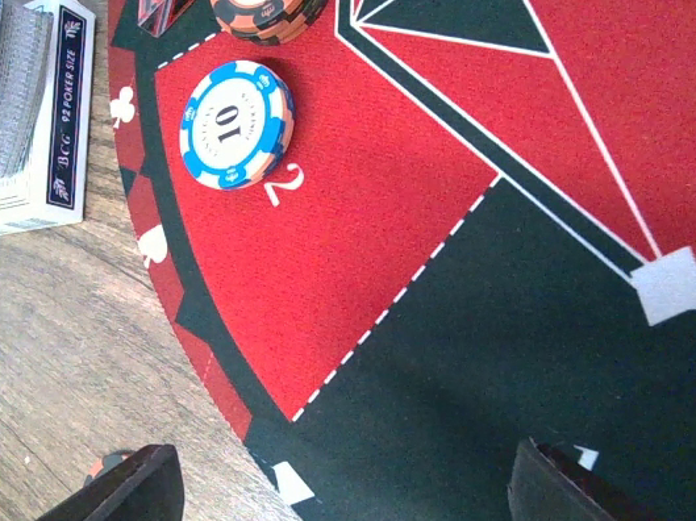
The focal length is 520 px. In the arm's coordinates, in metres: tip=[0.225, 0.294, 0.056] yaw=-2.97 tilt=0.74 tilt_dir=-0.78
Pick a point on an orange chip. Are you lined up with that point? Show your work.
Orange chip: pixel (269, 0)
Going straight down, the gripper lands at: (421, 445)
Gap right in the image ≈ -0.037 m
Gap up in the image ≈ 0.126 m
Image right, in the arm's axes = (cos(yaw), sin(yaw)) = (cos(-2.97), sin(-2.97)) = (-0.985, -0.171)
Image up, in the arm's axes = (-sin(yaw), cos(yaw)) = (0.171, -0.985)
Move = gap right × image right + gap up × image up = -0.037 × (-0.985, -0.171) + 0.126 × (0.171, -0.985) = (0.058, -0.118) m
Target = tip + move = (0.225, 0.294) + (0.058, -0.118) = (0.283, 0.176) m
Length of the move = √(0.058² + (-0.118)²) = 0.131 m
Lined up (within 0.02 m)? 0.131 ≥ 0.02, so no
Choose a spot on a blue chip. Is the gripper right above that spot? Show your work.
Blue chip: pixel (237, 121)
Going straight down, the gripper lands at: (421, 445)
Gap right in the image ≈ -0.051 m
Gap up in the image ≈ 0.093 m
Image right, in the arm's axes = (cos(yaw), sin(yaw)) = (cos(-2.97), sin(-2.97)) = (-0.985, -0.171)
Image up, in the arm's axes = (-sin(yaw), cos(yaw)) = (0.171, -0.985)
Move = gap right × image right + gap up × image up = -0.051 × (-0.985, -0.171) + 0.093 × (0.171, -0.985) = (0.066, -0.083) m
Target = tip + move = (0.225, 0.294) + (0.066, -0.083) = (0.291, 0.211) m
Length of the move = √(0.066² + (-0.083)²) = 0.106 m
Lined up (within 0.02 m)? 0.106 ≥ 0.02, so no
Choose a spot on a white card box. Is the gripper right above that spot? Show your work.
White card box: pixel (40, 186)
Going straight down, the gripper lands at: (421, 445)
Gap right in the image ≈ -0.140 m
Gap up in the image ≈ 0.086 m
Image right, in the arm's axes = (cos(yaw), sin(yaw)) = (cos(-2.97), sin(-2.97)) = (-0.985, -0.171)
Image up, in the arm's axes = (-sin(yaw), cos(yaw)) = (0.171, -0.985)
Move = gap right × image right + gap up × image up = -0.140 × (-0.985, -0.171) + 0.086 × (0.171, -0.985) = (0.153, -0.061) m
Target = tip + move = (0.225, 0.294) + (0.153, -0.061) = (0.378, 0.233) m
Length of the move = √(0.153² + (-0.061)²) = 0.165 m
Lined up (within 0.02 m)? 0.165 ≥ 0.02, so no
